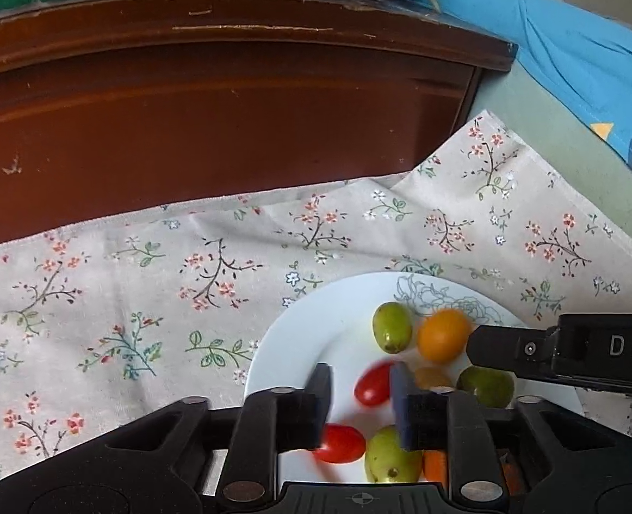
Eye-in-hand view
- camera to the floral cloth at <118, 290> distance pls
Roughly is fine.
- 239 millimeters
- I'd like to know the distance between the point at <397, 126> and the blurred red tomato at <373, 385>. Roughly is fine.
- 222 millimeters
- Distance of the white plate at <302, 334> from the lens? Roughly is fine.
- 227 millimeters
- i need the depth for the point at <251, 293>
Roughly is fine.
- 258 millimeters
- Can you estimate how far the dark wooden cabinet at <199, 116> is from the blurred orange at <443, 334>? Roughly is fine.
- 207 millimeters
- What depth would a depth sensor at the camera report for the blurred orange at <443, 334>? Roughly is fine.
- 217 millimeters
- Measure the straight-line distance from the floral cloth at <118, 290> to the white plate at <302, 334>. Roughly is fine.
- 122 millimeters
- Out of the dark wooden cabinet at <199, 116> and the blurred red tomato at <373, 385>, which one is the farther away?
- the dark wooden cabinet
